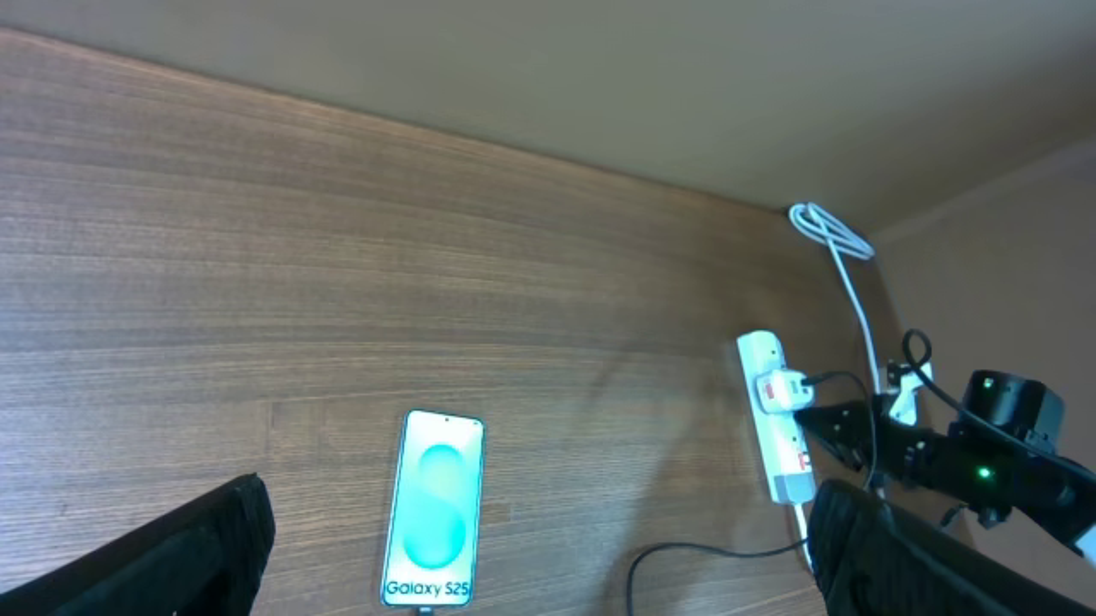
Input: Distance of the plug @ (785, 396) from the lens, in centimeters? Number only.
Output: 62.8
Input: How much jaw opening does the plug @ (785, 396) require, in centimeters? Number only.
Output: 5.3
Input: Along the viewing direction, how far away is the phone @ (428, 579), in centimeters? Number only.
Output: 41.6
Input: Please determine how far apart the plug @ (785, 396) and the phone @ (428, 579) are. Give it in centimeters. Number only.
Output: 42.9
